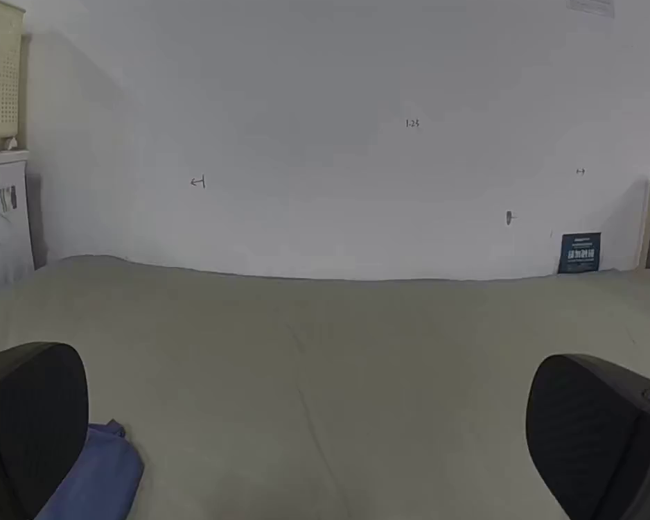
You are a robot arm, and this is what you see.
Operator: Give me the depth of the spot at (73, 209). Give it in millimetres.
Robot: I'd say 1178 mm.
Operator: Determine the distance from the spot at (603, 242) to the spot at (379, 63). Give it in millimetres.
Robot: They're about 1010 mm apart.
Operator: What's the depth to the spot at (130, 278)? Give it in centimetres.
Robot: About 102.4 cm from the camera.
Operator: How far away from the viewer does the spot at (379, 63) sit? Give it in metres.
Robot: Roughly 1.028 m from the viewpoint.
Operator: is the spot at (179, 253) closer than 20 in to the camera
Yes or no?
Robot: No
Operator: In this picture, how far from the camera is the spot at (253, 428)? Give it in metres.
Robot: About 0.544 m from the camera.
